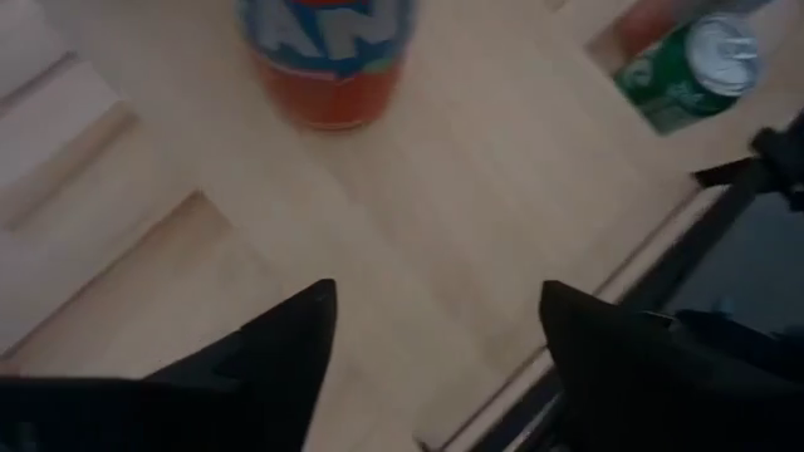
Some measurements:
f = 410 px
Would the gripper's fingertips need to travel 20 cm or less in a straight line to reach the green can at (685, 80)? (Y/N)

N

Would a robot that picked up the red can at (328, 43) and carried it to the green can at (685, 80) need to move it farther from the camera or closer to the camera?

farther

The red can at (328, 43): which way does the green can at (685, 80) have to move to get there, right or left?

left

